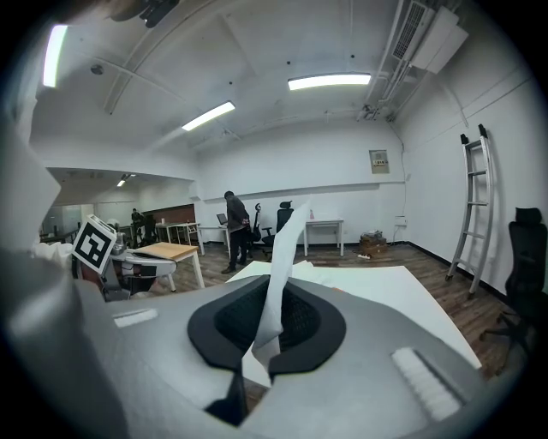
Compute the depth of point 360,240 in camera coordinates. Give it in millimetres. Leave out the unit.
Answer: 2170
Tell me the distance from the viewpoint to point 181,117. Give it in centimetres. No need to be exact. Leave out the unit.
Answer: 189
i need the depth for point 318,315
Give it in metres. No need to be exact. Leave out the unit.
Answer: 0.07
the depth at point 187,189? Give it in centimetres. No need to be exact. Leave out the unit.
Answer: 355
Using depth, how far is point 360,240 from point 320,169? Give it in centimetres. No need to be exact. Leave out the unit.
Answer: 160
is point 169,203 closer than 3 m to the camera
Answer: nope
